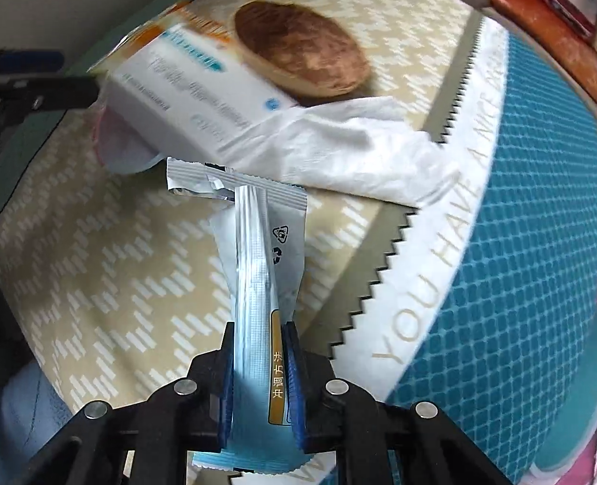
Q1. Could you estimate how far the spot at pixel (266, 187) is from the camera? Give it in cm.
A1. 11.8 centimetres

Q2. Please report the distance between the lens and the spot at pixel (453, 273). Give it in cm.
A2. 16.4 centimetres

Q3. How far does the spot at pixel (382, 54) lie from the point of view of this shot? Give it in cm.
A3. 21.4 centimetres

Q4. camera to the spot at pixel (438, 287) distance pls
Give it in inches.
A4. 6.4 inches

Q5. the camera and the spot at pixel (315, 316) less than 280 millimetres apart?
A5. yep

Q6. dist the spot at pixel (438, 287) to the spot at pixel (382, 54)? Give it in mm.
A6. 198 millimetres

